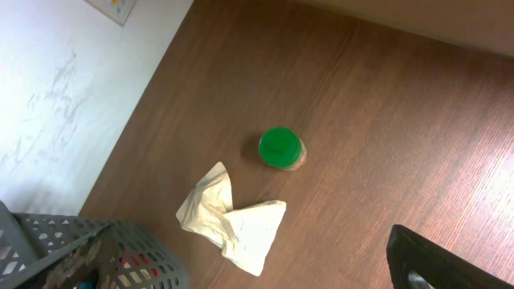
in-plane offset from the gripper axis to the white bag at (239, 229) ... left 3 cm, then down 25 cm
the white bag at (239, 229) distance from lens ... 45 cm
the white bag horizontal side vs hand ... left
